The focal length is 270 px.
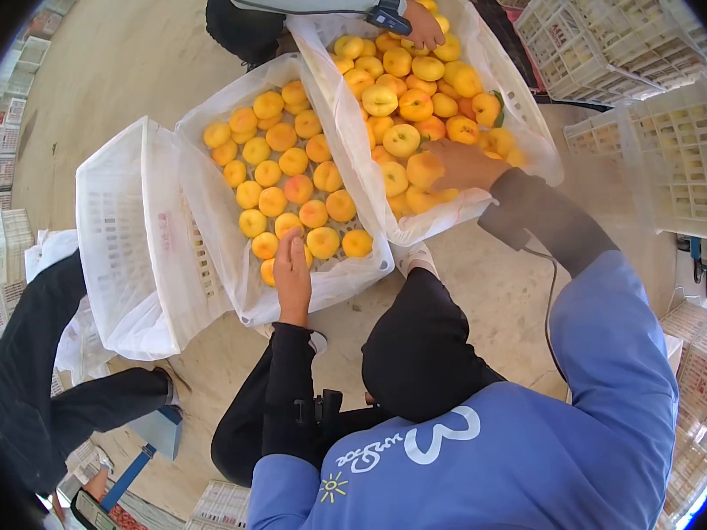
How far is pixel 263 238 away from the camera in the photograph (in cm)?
63.0

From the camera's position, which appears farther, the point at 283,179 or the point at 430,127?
the point at 283,179

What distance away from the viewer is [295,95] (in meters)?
0.532

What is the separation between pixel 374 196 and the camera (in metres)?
0.379

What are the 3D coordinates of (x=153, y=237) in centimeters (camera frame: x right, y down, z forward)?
(-38.8, -5.1, 42.0)

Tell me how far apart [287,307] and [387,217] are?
0.194m

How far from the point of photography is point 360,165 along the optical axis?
14.78 inches

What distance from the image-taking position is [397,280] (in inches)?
27.26

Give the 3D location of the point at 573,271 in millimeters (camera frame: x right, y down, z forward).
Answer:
(276, 10, 259)

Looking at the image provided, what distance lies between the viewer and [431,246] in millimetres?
688

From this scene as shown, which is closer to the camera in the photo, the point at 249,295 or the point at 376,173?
the point at 376,173

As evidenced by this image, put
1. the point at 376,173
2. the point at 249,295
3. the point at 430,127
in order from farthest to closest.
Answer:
the point at 249,295, the point at 430,127, the point at 376,173

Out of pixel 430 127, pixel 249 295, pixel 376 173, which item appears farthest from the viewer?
pixel 249 295

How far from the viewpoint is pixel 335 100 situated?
35.7cm

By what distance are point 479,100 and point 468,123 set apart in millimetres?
58

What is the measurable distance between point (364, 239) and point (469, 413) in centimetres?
45.1

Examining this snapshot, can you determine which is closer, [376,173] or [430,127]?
[376,173]

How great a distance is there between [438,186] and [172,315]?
1.825ft

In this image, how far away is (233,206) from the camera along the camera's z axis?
66.0 centimetres

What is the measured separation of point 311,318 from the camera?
759 millimetres

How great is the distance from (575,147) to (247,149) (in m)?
0.953

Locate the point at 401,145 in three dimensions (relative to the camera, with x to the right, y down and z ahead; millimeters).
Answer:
(91, -229, 480)

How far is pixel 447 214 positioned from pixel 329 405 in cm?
33.3
